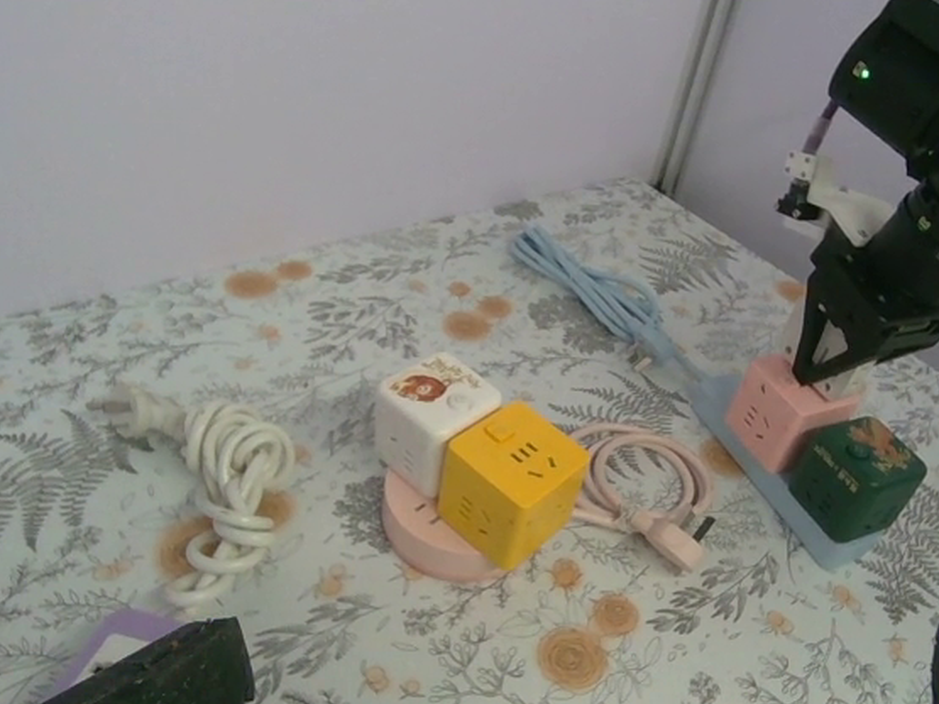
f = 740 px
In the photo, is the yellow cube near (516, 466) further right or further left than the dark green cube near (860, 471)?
Left
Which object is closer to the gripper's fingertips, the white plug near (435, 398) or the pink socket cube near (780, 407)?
The white plug
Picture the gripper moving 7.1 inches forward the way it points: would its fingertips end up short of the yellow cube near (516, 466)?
Yes
